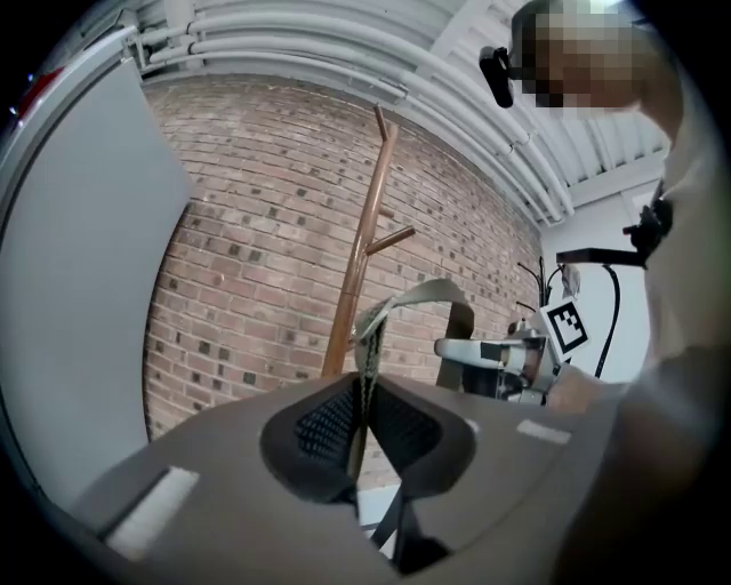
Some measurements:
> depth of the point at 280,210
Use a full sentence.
The camera is separated from the point at 280,210 by 56.6 cm.
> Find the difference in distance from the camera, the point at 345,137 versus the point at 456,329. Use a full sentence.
From the viewpoint, the point at 345,137 is farther than the point at 456,329 by approximately 48.6 cm.
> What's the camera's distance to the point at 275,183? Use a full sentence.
The camera is separated from the point at 275,183 by 56.6 cm.
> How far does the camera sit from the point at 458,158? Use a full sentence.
The distance between the lens and the point at 458,158 is 98.8 cm.
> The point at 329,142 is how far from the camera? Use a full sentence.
The z-distance from the camera to the point at 329,142 is 65.7 cm.
